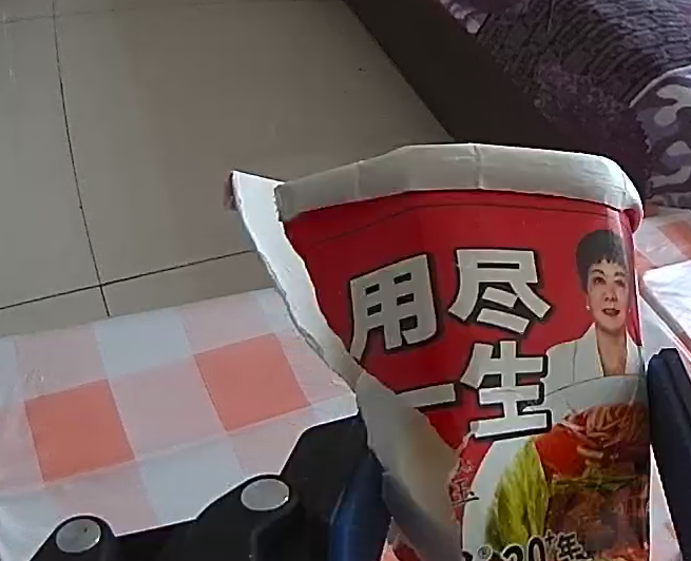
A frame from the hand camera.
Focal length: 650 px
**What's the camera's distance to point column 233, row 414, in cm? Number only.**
37.5

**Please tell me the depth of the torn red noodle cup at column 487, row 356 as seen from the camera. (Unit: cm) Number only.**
9.4

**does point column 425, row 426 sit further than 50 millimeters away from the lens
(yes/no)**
yes

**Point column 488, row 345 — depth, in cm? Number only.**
9.4

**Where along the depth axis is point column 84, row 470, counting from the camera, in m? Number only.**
0.331

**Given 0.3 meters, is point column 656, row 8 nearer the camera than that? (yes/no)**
no

